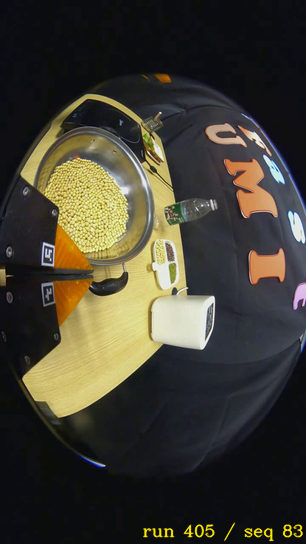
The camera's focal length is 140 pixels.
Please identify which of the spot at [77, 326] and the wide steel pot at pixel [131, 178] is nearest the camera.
spot at [77, 326]

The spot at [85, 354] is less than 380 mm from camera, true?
Yes.

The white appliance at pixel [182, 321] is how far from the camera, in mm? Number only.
269

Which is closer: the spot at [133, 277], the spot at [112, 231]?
spot at [112, 231]

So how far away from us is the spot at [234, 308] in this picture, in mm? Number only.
497

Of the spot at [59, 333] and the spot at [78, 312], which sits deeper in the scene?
spot at [78, 312]

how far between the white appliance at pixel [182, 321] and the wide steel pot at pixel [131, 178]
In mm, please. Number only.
331

